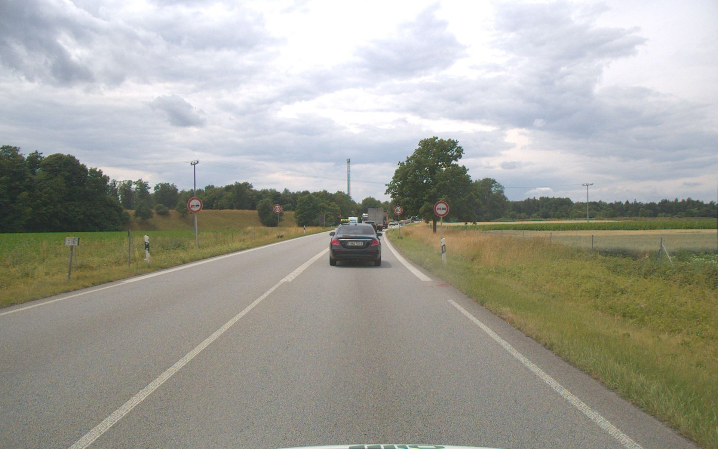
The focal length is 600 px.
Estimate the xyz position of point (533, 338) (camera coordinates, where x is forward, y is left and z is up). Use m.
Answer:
(8.00, -2.23, -1.49)

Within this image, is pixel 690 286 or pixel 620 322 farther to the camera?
pixel 690 286

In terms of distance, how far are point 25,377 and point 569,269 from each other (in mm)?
17082

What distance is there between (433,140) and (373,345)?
69.2 metres

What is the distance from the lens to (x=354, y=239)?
19.9 meters

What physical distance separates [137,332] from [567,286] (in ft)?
39.5

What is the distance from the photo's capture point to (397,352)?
23.1ft

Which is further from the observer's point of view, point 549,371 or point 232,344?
point 232,344

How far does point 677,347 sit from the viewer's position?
798cm

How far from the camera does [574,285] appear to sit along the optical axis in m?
16.8

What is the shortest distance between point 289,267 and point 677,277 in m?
11.8

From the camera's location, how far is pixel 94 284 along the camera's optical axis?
46.9 feet

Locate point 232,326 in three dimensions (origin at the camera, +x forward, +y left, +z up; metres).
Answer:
(8.77, 1.93, -1.47)

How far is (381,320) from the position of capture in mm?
9390

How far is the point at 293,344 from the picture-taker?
755 cm

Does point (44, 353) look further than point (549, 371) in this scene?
Yes

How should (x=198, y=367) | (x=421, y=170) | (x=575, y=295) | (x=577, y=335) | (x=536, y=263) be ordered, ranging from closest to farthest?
(x=198, y=367)
(x=577, y=335)
(x=575, y=295)
(x=536, y=263)
(x=421, y=170)

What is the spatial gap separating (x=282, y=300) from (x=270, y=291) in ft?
5.35

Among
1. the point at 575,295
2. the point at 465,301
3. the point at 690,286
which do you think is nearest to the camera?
the point at 465,301

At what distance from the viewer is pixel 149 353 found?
22.9 ft

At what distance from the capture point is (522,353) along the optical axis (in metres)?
7.05

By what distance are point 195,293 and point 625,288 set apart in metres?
10.6

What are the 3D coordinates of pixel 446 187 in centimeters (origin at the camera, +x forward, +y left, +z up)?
(7219, -974, 380)
